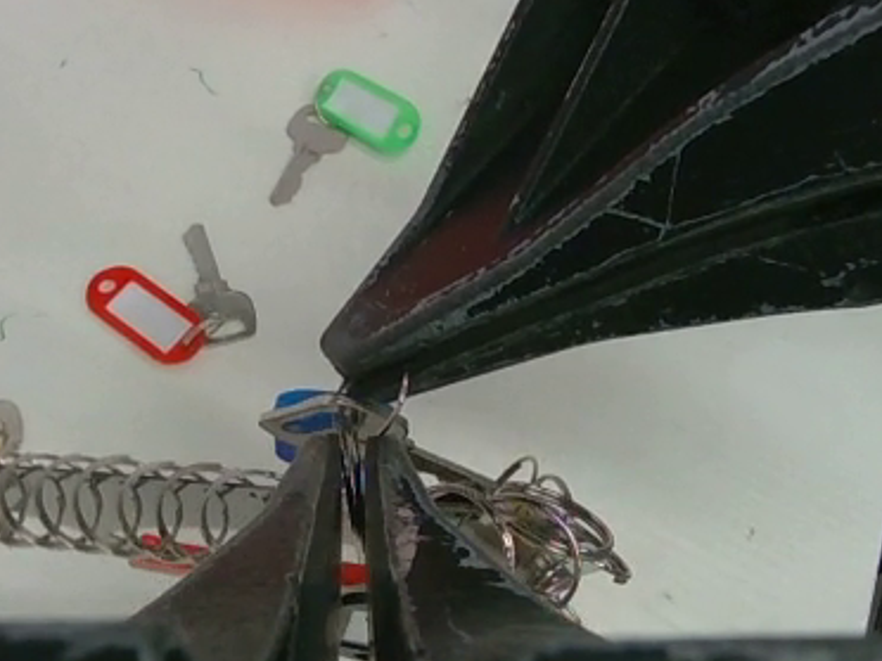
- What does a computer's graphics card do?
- It processes and renders the images shown on a display.
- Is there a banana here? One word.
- No
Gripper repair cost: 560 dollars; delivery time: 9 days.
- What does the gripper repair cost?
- The gripper repair costs 560 dollars.
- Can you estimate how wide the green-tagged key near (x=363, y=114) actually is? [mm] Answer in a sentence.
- I'd say 24 mm.
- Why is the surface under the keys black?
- The surface under the keys is actually white, not black.
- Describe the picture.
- Dark gripper jaws hold a key with a blue tag above a white surface, with other tagged keys, a metal coil and a tangle of metal rings nearby.
